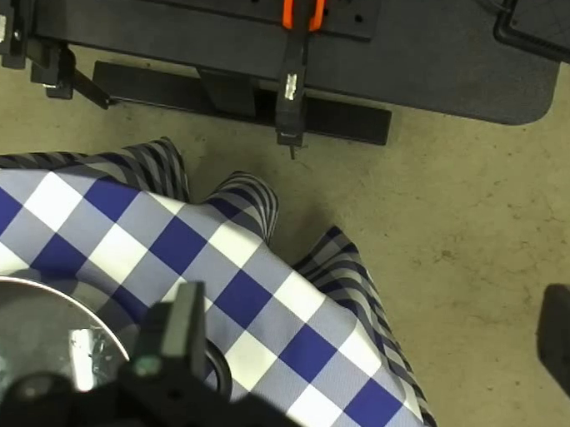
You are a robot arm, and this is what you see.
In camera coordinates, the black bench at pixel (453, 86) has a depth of 0.47 metres.
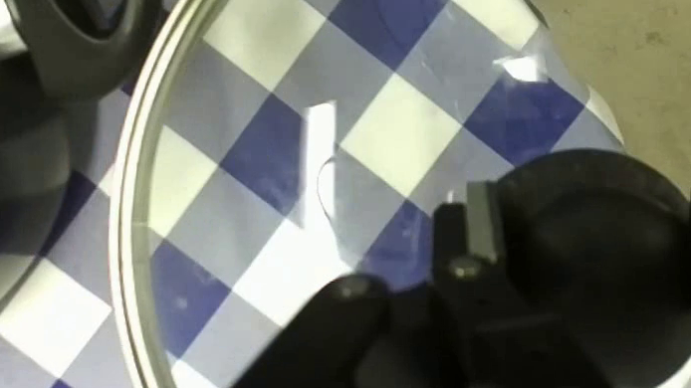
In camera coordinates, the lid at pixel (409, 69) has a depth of 0.34 metres.
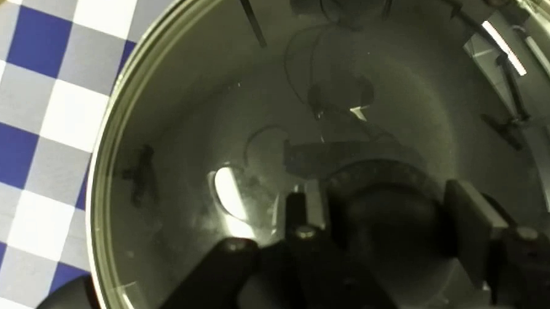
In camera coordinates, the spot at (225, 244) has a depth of 0.12 metres.
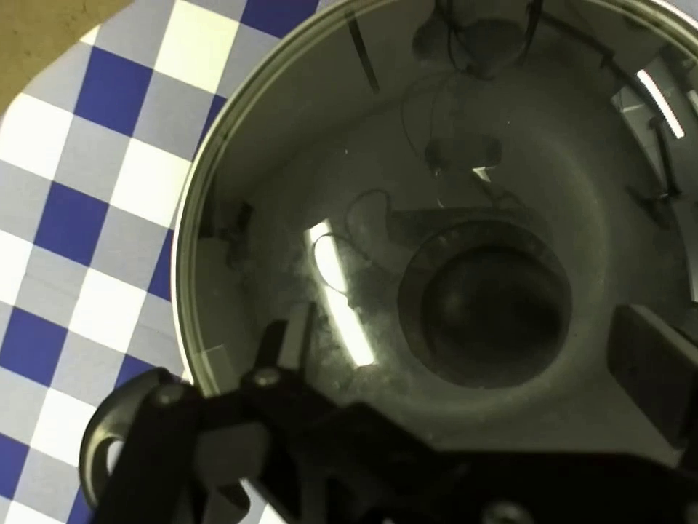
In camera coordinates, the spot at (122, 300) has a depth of 0.35 metres.
